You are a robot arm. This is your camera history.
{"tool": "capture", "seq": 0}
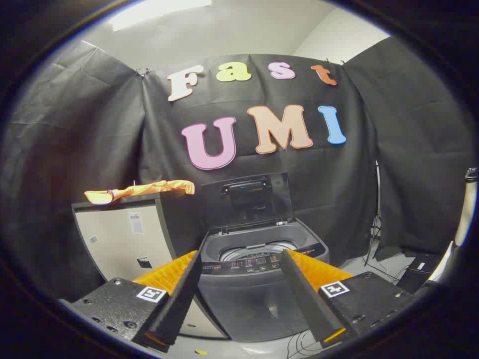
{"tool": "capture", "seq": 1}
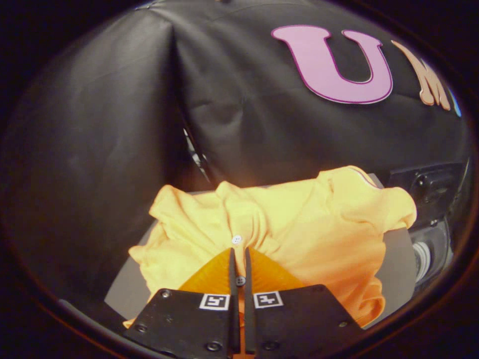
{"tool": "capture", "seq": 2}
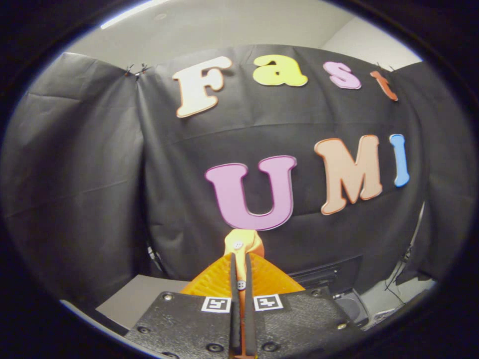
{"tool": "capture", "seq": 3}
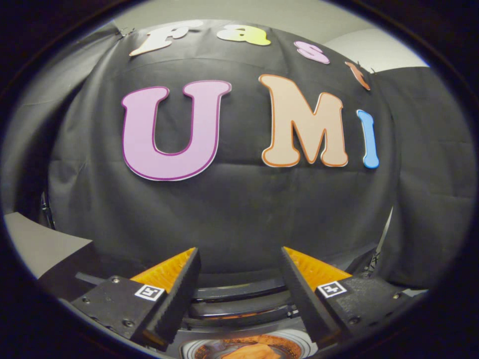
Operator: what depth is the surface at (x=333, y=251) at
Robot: Around 48 cm
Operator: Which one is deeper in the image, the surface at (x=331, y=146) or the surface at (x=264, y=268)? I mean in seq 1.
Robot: The surface at (x=331, y=146)
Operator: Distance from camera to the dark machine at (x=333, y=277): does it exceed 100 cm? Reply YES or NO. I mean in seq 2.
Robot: NO
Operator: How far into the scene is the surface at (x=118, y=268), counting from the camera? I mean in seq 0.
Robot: Around 34 cm
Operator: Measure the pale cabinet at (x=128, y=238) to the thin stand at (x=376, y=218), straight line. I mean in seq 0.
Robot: Around 145 cm
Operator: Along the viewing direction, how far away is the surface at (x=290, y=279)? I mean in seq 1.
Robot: Around 8 cm
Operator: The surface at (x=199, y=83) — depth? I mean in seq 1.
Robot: Around 32 cm
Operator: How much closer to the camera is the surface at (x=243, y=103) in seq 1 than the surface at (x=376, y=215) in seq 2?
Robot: 14 cm
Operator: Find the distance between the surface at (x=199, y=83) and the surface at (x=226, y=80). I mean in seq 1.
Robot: Around 7 cm
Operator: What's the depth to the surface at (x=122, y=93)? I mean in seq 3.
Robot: Around 30 cm
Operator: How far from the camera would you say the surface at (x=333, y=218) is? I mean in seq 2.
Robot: Around 52 cm
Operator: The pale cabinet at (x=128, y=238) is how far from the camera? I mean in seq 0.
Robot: Around 34 cm
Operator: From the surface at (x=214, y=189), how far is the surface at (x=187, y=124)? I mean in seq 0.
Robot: Around 51 cm
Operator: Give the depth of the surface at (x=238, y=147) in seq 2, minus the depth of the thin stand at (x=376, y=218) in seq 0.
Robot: -36 cm
